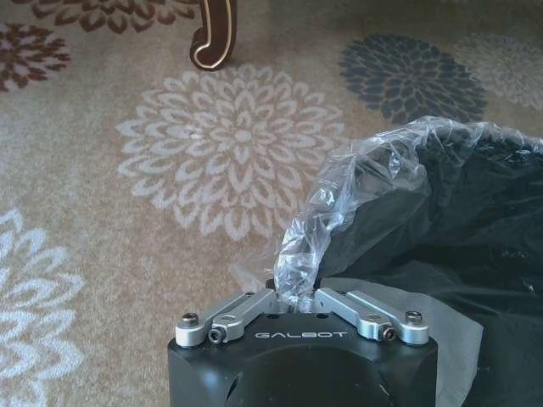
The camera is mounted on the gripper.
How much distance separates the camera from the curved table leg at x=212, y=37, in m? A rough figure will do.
around 0.67 m

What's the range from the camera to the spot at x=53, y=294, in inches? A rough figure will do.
around 17 in

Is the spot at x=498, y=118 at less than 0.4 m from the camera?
nope

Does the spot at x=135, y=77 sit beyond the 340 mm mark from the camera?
yep

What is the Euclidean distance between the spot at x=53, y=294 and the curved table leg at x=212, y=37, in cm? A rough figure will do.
around 54 cm

